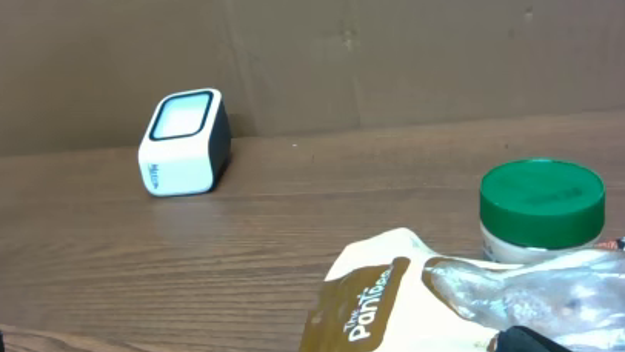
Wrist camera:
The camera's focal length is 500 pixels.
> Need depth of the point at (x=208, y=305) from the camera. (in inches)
Approximately 15.6 in
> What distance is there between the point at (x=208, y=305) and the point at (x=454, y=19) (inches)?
Approximately 15.9 in
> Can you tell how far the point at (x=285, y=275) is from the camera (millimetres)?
Approximately 411 mm
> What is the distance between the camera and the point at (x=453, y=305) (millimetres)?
Approximately 248 mm
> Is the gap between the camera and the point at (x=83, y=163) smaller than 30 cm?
No
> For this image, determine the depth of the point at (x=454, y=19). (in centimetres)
Approximately 56.7 cm
